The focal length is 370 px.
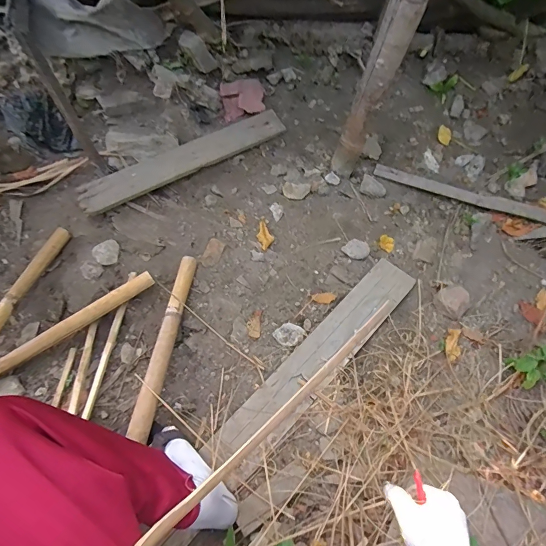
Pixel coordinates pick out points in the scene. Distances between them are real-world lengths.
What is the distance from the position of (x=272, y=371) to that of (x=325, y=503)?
0.948 ft

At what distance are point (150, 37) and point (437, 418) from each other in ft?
4.12

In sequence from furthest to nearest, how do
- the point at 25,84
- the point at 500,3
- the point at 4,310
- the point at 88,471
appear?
1. the point at 25,84
2. the point at 500,3
3. the point at 4,310
4. the point at 88,471

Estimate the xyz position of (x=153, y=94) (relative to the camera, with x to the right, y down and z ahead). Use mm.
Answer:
(-343, -511, 1137)

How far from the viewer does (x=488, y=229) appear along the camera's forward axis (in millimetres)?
990

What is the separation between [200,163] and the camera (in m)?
1.06

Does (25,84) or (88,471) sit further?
(25,84)

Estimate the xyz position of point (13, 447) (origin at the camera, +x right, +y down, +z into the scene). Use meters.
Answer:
(-0.306, 0.207, 0.435)

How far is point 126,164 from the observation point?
1.05 metres

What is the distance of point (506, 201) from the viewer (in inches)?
39.27

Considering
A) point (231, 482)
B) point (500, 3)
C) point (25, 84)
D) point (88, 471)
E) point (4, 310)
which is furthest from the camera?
point (25, 84)

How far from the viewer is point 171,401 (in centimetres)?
81.1

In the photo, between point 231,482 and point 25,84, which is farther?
point 25,84

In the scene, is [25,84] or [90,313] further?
[25,84]

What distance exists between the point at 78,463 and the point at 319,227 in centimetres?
75.7

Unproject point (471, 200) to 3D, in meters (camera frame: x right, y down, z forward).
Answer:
(0.544, -0.194, 1.011)

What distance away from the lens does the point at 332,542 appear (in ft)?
2.09

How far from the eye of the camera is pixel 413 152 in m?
1.08

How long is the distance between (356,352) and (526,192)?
2.233ft

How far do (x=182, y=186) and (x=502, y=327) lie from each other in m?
0.89

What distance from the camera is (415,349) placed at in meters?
0.82

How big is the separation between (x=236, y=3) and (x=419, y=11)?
0.56 meters

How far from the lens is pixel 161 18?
1136mm
